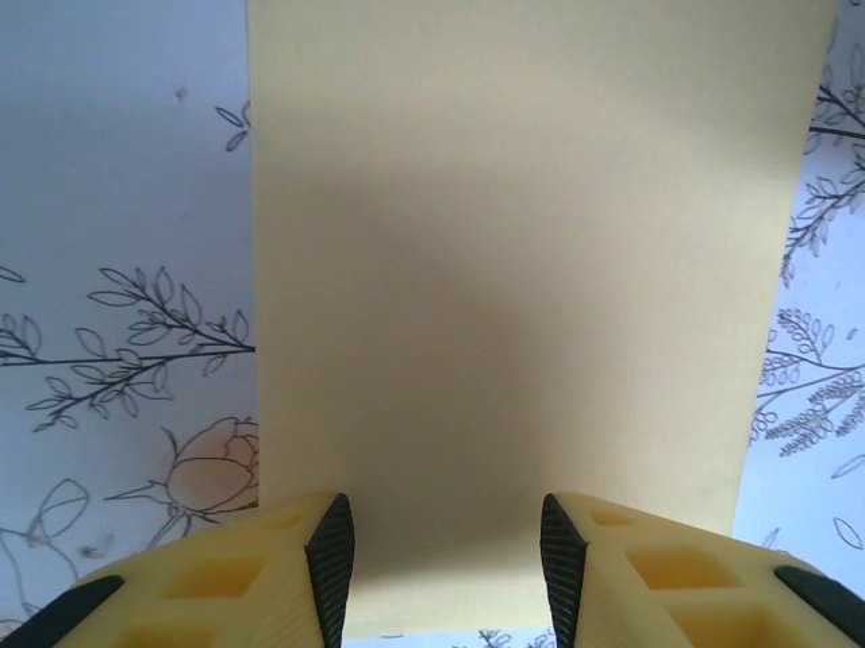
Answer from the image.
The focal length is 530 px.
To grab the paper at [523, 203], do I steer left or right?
right

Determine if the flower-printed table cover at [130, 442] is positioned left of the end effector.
yes

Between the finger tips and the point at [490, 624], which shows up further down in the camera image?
the point at [490, 624]

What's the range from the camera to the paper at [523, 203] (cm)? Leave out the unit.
9.2

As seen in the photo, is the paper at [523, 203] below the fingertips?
no

